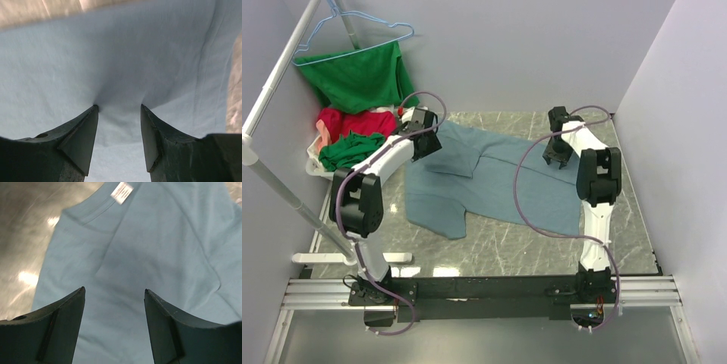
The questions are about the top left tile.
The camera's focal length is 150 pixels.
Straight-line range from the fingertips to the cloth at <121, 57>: 0.052 metres.
